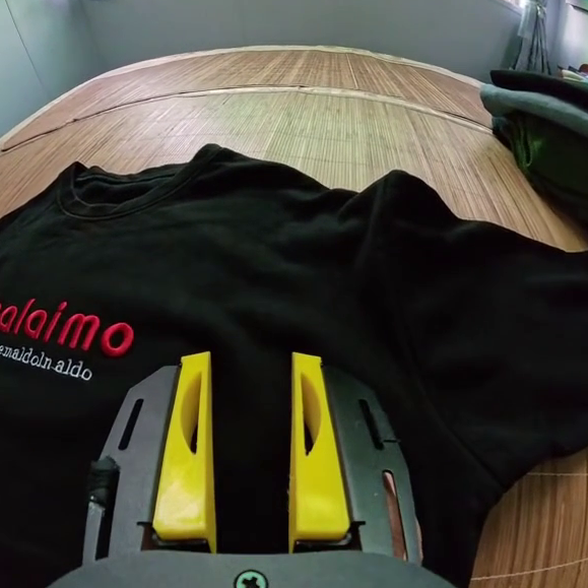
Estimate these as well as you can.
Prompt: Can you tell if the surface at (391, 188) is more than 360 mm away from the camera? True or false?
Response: False

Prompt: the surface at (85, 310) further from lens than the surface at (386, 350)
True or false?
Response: True

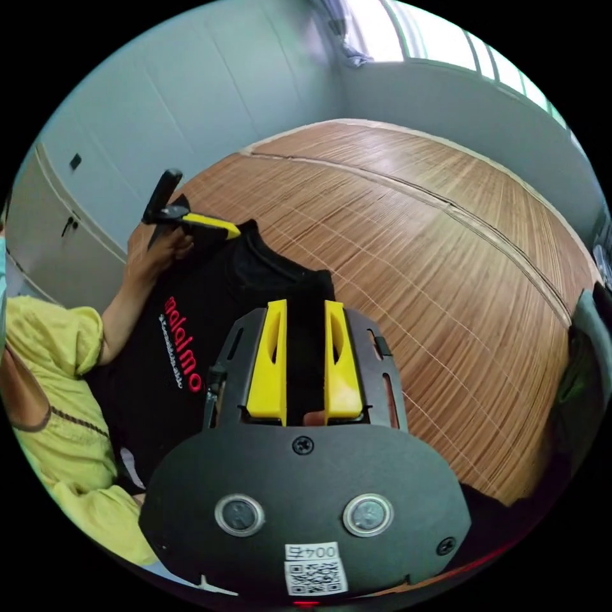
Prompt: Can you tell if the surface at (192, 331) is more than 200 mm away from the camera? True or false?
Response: True

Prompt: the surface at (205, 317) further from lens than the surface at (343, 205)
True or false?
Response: False

